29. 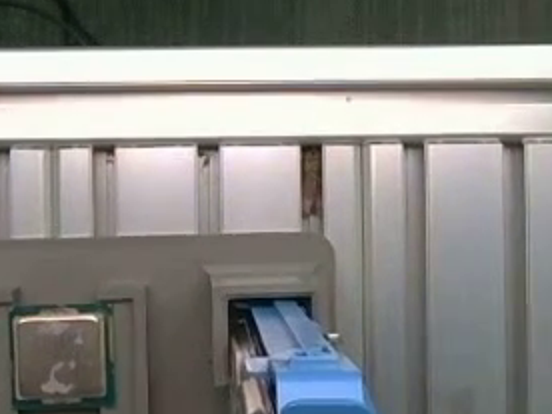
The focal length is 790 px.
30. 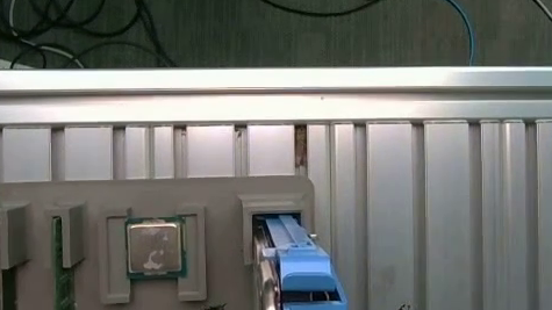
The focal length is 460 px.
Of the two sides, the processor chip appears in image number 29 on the left.
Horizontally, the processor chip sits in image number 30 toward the left.
